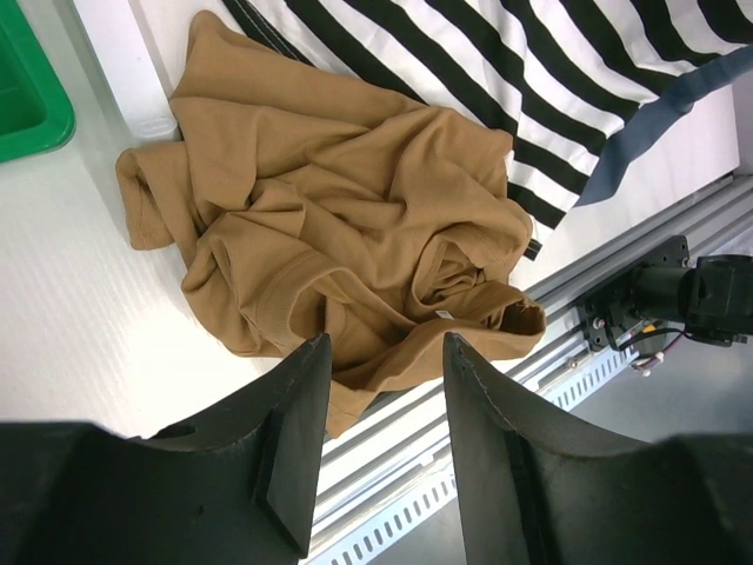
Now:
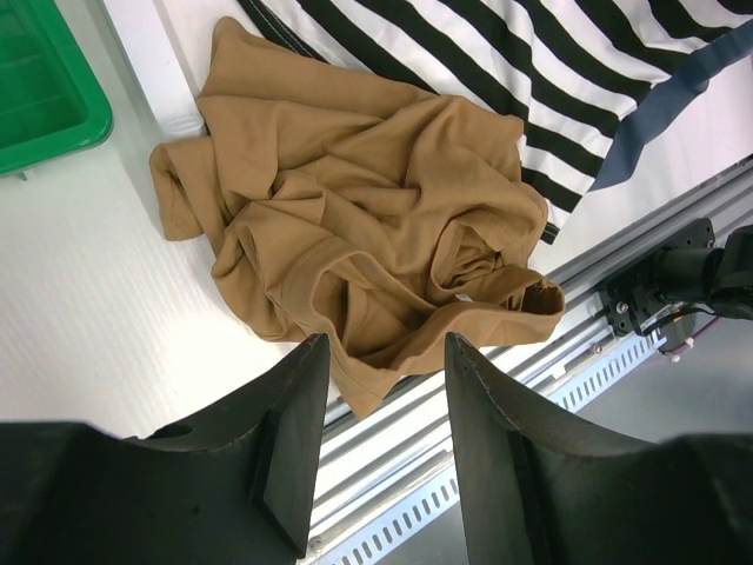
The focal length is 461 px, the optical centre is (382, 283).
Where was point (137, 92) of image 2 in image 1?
[103, 88]
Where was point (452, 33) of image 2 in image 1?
[444, 42]
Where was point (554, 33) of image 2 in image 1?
[548, 48]
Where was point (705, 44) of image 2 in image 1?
[694, 68]
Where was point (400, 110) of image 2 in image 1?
[387, 119]
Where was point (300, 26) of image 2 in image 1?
[285, 25]
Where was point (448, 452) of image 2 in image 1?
[424, 465]
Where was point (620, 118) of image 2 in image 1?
[607, 136]
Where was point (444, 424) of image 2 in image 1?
[418, 439]
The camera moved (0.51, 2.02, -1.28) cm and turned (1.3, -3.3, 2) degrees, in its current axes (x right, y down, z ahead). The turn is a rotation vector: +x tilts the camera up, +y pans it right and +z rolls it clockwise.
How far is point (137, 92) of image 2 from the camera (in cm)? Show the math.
Match in image 1: (103, 88)
Lens distortion: small
Corrected for the turn = (103, 88) rotated by (-1.3, 3.3, -2) degrees = (134, 115)
Parallax in y = 115 - 92 = 23 px
Pixels from centre = 115 - 283 = -168 px
Depth = (focal length * move down - pixels from centre * move ahead) / parallax = (461 * 2.02 - (-168) * (-1.28)) / 23 = (931.22 - 215.04) / 23 = 716.18 / 23 = 31.1 cm
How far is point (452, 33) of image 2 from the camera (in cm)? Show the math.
Match in image 1: (444, 42)
Lens distortion: small
Corrected for the turn = (444, 42) rotated by (-1.3, 3.3, -2) degrees = (462, 51)
Parallax in y = 51 - 33 = 18 px
Pixels from centre = 51 - 283 = -232 px
Depth = (focal length * move down - pixels from centre * move ahead) / parallax = (461 * 2.02 - (-232) * (-1.28)) / 18 = (931.22 - 296.96) / 18 = 634.26 / 18 = 35.2 cm
